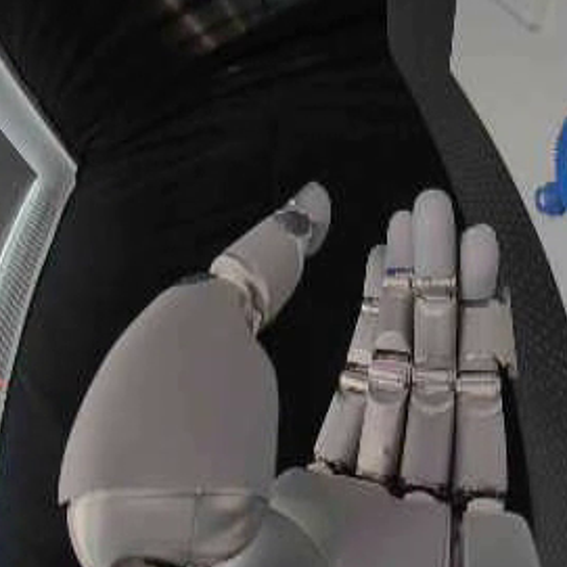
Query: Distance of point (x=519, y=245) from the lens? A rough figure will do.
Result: About 23cm.
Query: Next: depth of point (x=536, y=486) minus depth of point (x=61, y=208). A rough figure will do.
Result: About -120cm.
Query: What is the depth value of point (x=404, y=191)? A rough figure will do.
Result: About 83cm.
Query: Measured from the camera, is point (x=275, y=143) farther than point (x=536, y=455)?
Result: Yes.
